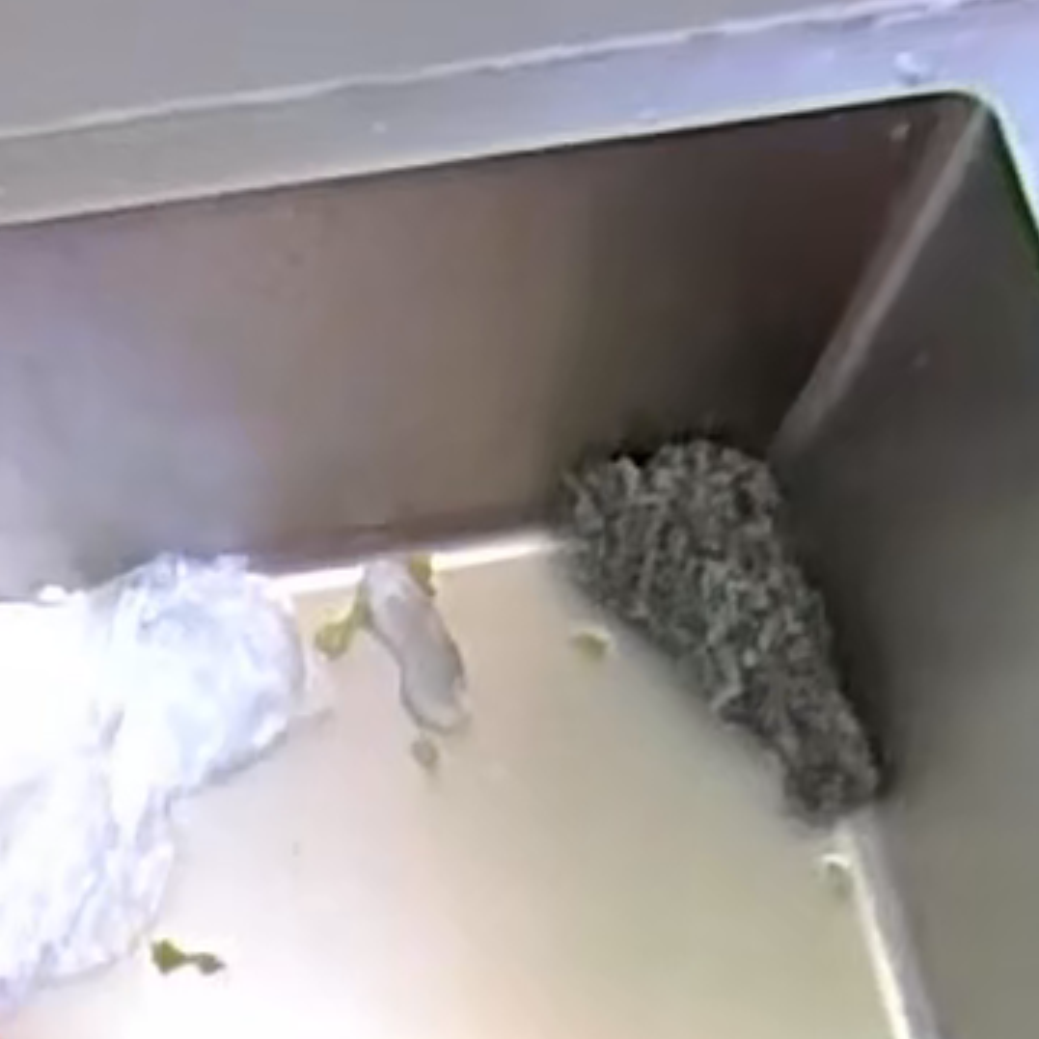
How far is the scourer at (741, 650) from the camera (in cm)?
60.0
